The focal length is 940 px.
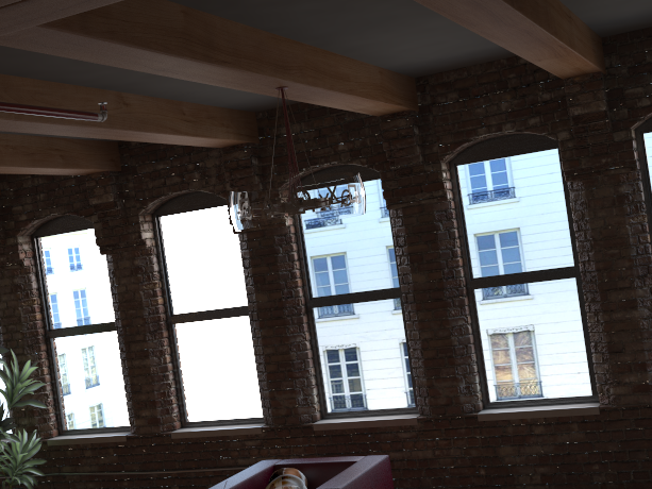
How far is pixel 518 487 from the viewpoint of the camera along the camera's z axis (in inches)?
287

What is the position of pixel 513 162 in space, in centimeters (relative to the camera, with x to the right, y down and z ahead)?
(148, -65, 737)

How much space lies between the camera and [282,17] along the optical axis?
504 cm

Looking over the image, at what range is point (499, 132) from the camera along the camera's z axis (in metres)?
7.17

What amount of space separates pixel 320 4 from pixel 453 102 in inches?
104

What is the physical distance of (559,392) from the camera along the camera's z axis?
7280 mm

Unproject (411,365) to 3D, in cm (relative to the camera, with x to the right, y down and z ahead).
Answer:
(71, 100, 780)

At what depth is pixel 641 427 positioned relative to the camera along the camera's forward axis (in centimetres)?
686

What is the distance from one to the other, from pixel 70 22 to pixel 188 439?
548cm

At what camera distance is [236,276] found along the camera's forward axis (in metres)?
8.53

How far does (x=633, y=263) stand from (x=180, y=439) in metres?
4.34

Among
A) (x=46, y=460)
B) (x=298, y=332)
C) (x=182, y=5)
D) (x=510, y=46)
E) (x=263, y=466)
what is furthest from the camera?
(x=46, y=460)

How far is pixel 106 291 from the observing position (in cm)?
916

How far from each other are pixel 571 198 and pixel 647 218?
1.87ft

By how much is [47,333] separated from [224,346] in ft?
6.70

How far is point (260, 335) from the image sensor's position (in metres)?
8.23

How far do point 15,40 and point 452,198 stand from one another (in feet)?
14.3

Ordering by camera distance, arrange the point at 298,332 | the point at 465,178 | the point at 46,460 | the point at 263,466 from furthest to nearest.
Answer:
1. the point at 46,460
2. the point at 298,332
3. the point at 465,178
4. the point at 263,466

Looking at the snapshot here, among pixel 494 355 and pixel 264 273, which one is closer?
pixel 494 355

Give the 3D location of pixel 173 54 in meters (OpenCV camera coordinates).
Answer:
(-0.71, -0.89, 4.44)

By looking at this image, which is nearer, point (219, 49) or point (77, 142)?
point (219, 49)

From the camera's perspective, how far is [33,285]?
9.42 m

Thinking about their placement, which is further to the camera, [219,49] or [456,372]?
[456,372]
